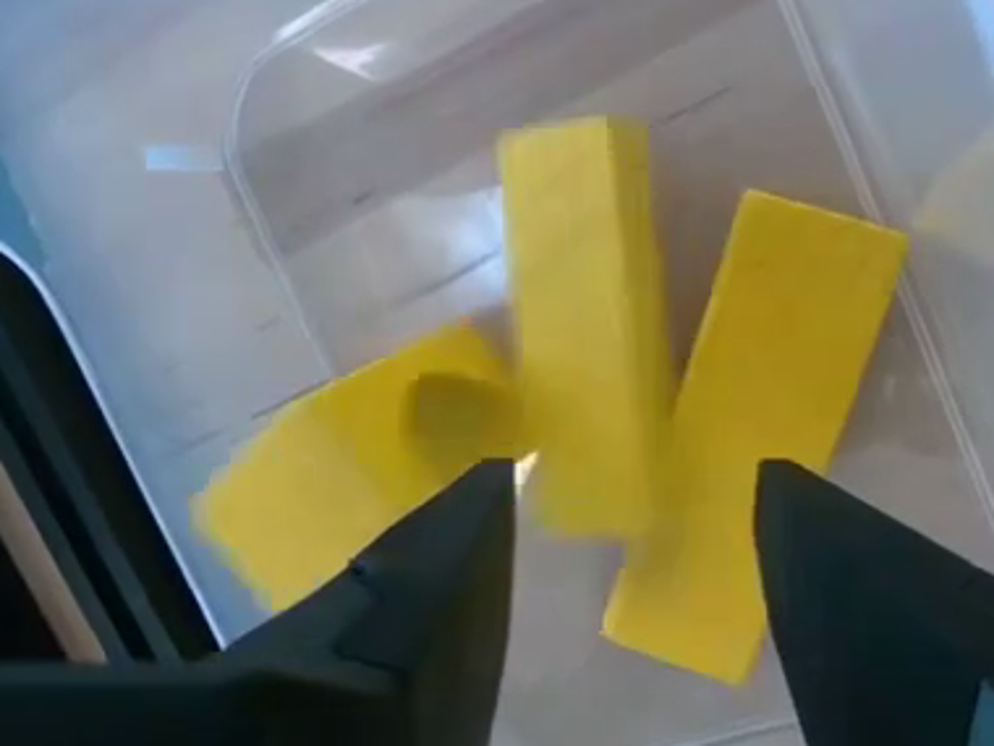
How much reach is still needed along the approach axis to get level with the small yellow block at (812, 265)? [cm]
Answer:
4.6 cm
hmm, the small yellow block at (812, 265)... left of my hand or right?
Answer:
right
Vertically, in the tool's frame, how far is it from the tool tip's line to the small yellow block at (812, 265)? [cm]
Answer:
up by 2.0 cm
